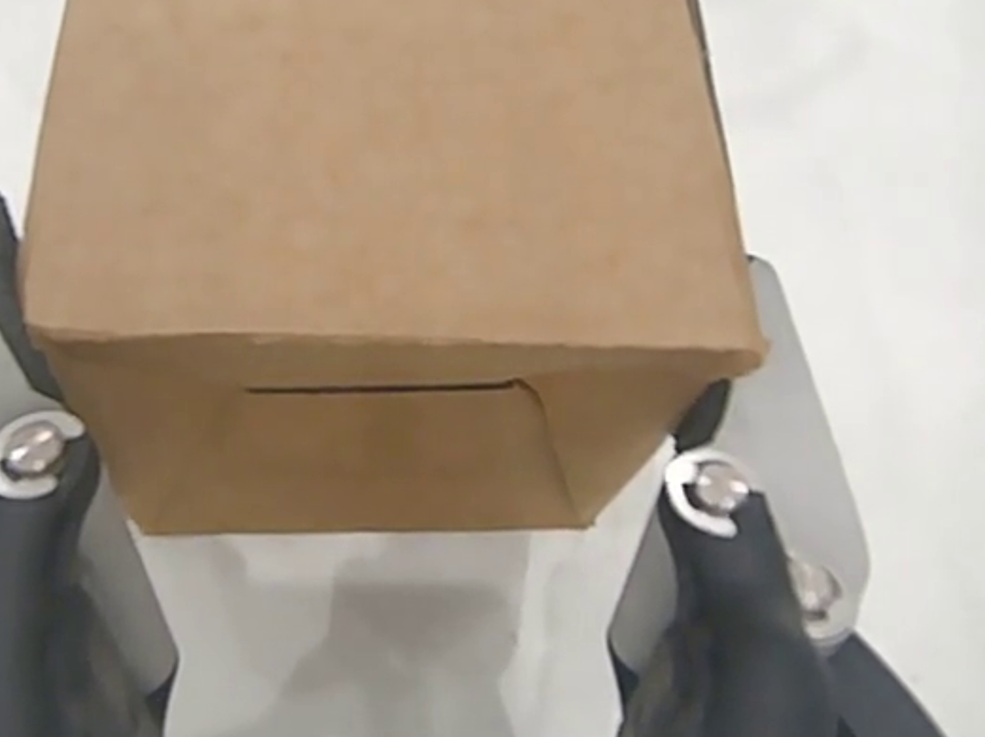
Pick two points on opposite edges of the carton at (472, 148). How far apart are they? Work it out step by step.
Real size: about 7.8 cm
Opposite edges: (37, 153), (727, 146)
Size in the image = sqrt((727 - 37)^2 + (153 - 146)^2) = 690 px
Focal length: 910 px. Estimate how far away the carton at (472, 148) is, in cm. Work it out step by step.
Distance = focal length * real size / size in the image = 910 * 7.8 / 690 = 10.3 cm
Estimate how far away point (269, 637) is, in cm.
15.1
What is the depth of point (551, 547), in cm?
16.1
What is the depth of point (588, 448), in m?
0.11
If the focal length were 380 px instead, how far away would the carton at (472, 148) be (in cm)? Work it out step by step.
Distance = focal length * real size / size in the image = 380 * 7.8 / 690 = 4.3 cm
